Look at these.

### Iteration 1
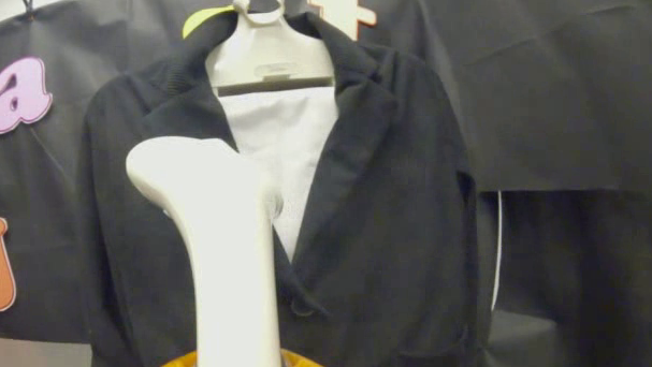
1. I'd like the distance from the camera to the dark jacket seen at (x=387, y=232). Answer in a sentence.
That's 12.1 in.
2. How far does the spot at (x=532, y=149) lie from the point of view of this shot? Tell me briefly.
Looks like 25.6 in.
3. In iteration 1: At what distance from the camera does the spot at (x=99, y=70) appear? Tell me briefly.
About 24.6 in from the camera.

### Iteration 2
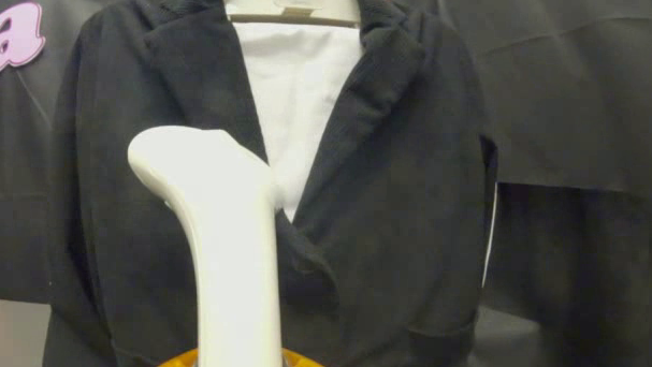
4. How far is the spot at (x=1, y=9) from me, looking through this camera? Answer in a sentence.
It's roughly 17.0 in from the lens.
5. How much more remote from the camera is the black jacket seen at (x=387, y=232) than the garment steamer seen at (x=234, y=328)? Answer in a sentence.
Depth difference is 6.4 in.
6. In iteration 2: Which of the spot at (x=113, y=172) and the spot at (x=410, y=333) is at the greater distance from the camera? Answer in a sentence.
The spot at (x=410, y=333) is more distant.
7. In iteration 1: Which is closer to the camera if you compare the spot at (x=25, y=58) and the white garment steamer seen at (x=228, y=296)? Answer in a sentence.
It's the white garment steamer seen at (x=228, y=296).
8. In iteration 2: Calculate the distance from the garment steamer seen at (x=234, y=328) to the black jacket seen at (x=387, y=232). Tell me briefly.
Just about 7.1 in.
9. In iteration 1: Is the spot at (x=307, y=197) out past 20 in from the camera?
No
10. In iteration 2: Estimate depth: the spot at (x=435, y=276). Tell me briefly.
10.8 in, roughly.
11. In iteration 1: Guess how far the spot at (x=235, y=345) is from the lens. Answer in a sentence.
The depth is 4.0 in.
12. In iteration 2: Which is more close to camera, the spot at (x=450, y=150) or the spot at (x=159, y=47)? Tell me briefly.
The spot at (x=159, y=47), by the look of it.
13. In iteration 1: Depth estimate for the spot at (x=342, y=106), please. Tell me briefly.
Close to 12.0 in.
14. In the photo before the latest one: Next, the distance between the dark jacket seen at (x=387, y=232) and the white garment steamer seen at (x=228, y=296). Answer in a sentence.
They're about 8.5 in apart.
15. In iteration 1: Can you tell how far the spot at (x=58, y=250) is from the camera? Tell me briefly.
Close to 22.8 in.
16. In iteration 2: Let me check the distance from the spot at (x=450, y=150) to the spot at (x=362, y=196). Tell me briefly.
Straight line: 3.8 in.
